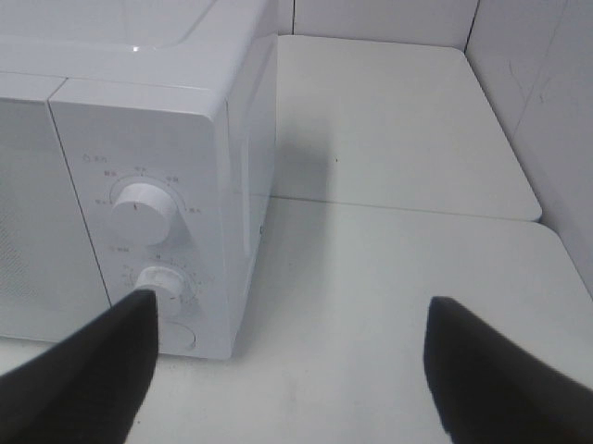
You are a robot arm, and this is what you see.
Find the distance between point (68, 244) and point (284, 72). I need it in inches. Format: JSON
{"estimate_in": 24.5}
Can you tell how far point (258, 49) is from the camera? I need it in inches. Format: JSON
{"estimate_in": 14.9}
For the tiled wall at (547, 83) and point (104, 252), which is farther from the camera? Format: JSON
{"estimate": "tiled wall at (547, 83)"}
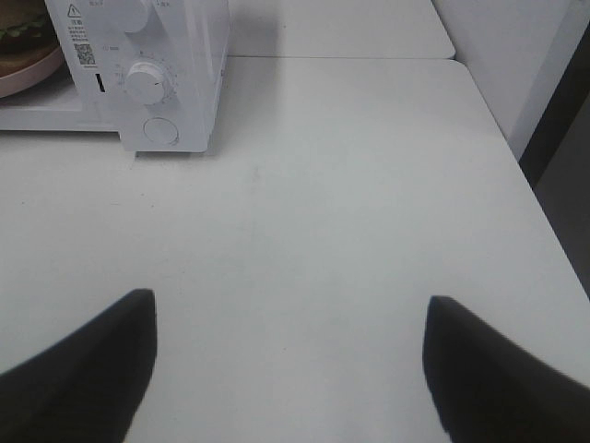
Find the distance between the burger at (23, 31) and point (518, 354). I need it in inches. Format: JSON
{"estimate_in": 22.6}
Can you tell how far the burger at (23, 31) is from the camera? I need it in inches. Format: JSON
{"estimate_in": 19.8}
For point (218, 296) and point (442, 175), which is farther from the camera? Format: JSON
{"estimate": "point (442, 175)"}
